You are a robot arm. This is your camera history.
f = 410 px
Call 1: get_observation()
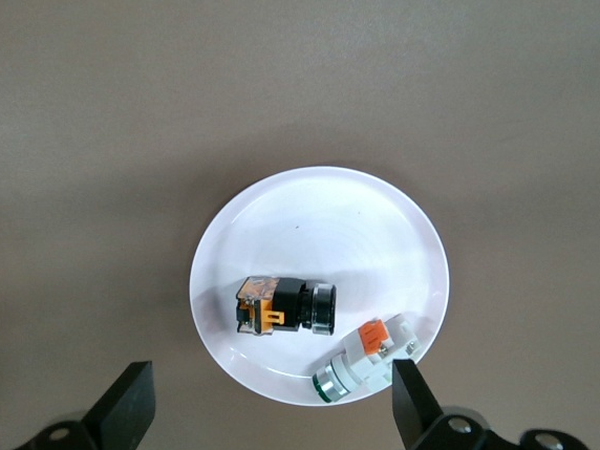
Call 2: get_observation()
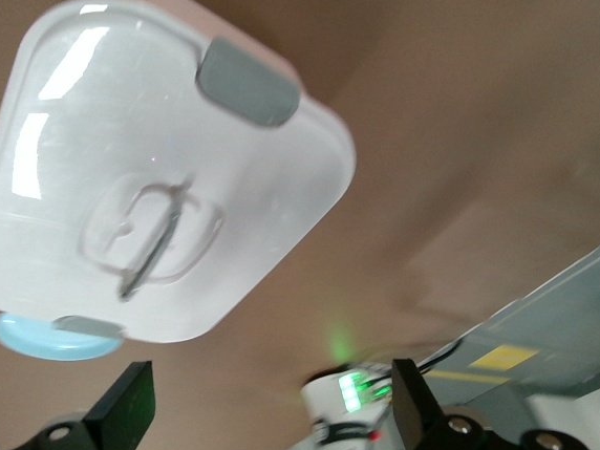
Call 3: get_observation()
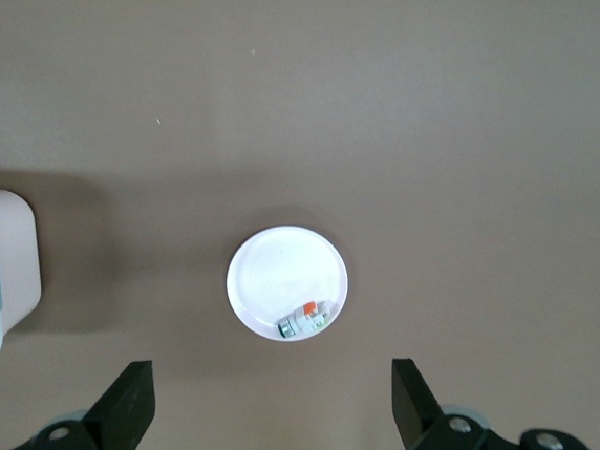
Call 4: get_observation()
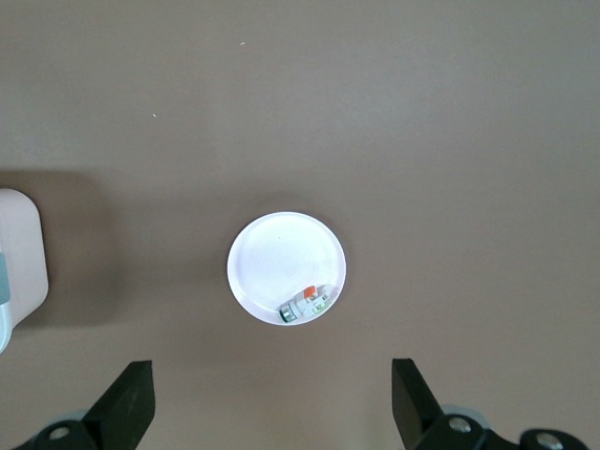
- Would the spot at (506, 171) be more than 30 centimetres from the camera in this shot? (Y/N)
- Y
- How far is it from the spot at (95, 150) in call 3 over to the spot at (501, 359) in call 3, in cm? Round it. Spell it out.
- seventy-two centimetres
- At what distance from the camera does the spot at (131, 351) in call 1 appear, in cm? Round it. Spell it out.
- thirty-two centimetres
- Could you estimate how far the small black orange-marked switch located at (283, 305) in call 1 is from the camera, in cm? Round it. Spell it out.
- twenty-seven centimetres
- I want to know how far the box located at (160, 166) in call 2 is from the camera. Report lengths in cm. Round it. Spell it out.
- twenty-nine centimetres
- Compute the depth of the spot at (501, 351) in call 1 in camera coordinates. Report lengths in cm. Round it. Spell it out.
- thirty-two centimetres
